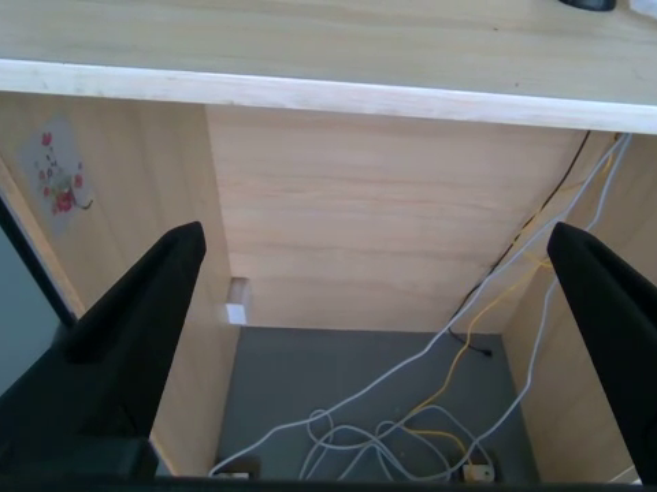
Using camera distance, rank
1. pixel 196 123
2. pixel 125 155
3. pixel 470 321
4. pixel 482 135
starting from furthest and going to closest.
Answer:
pixel 470 321, pixel 482 135, pixel 196 123, pixel 125 155

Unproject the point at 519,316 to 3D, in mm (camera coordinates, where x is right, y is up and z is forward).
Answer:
(504, -188, 1164)

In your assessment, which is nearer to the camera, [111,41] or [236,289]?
[111,41]

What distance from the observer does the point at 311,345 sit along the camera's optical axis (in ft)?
4.01

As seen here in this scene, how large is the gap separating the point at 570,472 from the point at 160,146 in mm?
1020

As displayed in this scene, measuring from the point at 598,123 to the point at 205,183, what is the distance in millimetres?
696

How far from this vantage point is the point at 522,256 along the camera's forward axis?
3.408 feet

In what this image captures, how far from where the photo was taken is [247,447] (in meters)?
1.05

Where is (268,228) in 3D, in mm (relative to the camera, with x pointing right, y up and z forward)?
(-131, 36, 1008)

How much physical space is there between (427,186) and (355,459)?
2.157ft

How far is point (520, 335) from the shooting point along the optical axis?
1.15 metres

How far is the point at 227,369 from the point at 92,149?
0.78 m

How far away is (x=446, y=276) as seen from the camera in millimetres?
1114

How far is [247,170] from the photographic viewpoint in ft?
2.94

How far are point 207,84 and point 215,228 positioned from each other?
2.289ft

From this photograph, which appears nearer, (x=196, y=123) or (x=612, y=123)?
(x=612, y=123)

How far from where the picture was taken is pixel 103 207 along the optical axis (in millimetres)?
477

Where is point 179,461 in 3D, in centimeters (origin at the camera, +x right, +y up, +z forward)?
(-25.6, -37.4, 77.9)

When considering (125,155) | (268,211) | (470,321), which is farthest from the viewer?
(470,321)

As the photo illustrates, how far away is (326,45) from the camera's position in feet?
0.95

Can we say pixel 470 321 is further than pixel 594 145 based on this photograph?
Yes

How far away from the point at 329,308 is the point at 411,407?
33.1 centimetres

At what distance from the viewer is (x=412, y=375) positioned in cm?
117.9
